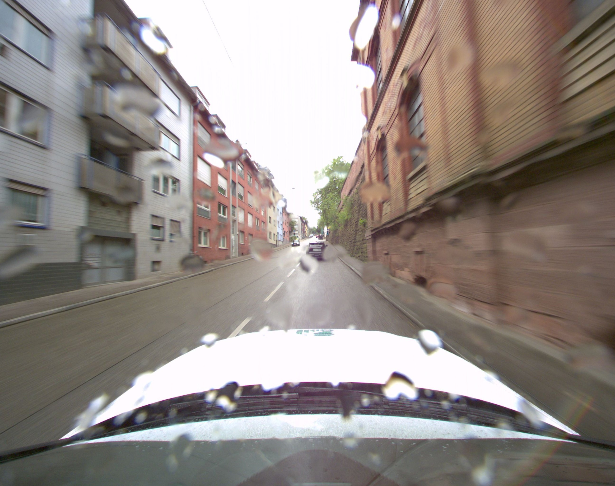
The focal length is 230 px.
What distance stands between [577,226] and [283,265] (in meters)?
14.2

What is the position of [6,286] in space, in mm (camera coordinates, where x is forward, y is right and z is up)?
(6605, -8757, -1267)

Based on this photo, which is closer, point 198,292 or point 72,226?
point 198,292

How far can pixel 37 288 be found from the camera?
288 inches

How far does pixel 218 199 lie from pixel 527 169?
70.6 ft

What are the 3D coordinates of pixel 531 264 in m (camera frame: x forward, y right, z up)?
(3.34, 3.18, -0.33)

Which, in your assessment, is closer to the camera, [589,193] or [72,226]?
[589,193]

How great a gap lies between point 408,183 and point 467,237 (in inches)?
155

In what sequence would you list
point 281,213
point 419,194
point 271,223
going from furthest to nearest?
point 281,213 > point 271,223 > point 419,194

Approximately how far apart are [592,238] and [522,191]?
3.56 ft

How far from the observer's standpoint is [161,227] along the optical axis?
16.2 metres

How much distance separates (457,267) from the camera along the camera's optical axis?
472cm

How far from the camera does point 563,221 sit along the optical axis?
287 centimetres

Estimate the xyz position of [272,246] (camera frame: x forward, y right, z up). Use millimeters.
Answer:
(44115, -7470, -899)

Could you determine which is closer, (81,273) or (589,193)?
(589,193)

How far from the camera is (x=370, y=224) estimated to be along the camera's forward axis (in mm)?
12442

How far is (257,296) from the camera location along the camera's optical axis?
268 inches

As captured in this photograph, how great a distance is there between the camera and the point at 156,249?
12779 millimetres

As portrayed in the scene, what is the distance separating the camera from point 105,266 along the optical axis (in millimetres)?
9905

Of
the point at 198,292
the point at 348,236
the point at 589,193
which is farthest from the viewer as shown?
the point at 348,236

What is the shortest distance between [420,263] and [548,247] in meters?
3.69

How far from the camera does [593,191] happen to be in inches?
100

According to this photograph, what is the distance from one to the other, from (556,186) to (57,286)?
12995mm
